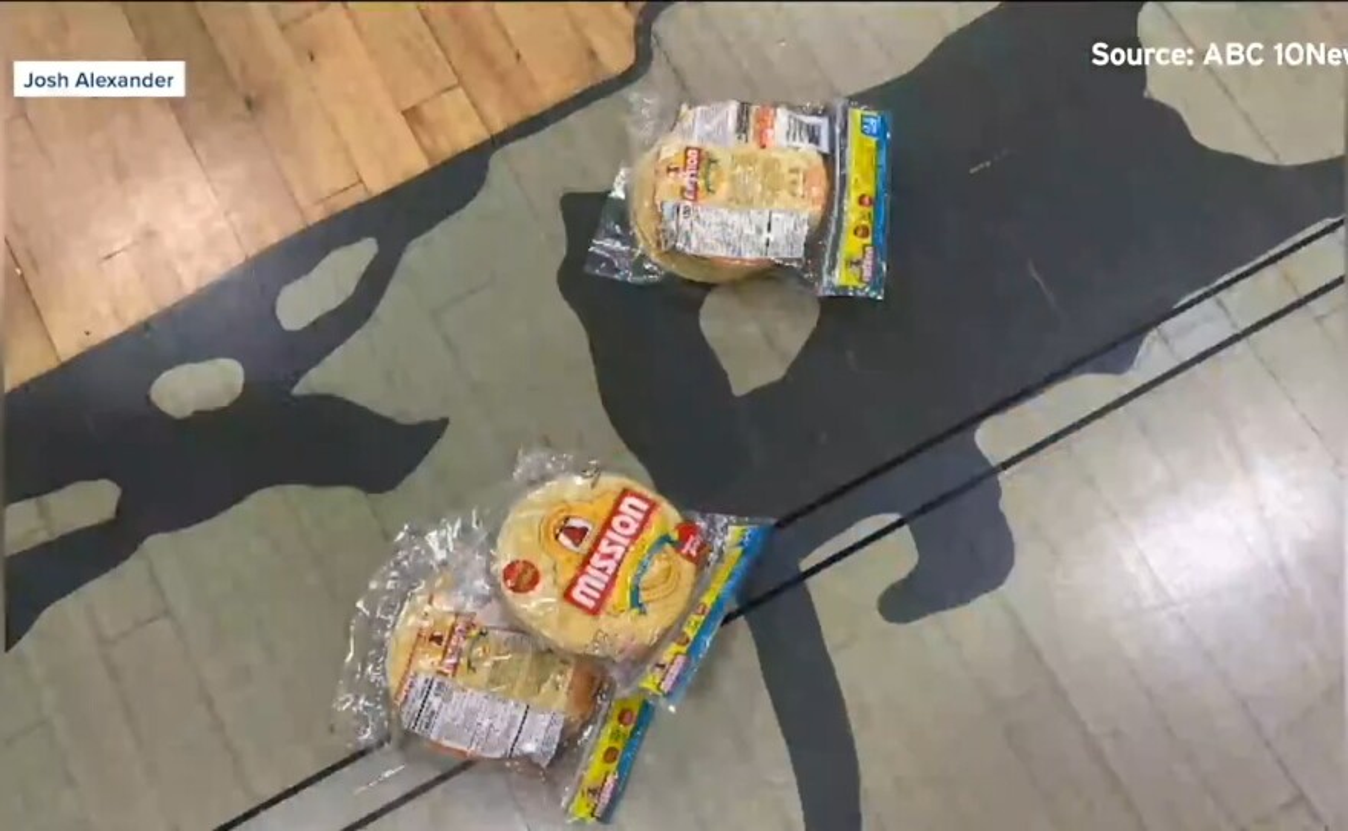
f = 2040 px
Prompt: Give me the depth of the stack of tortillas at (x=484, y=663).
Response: 145cm

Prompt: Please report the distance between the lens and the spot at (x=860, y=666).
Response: 148cm

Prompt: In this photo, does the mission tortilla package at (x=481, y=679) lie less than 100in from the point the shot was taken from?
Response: yes

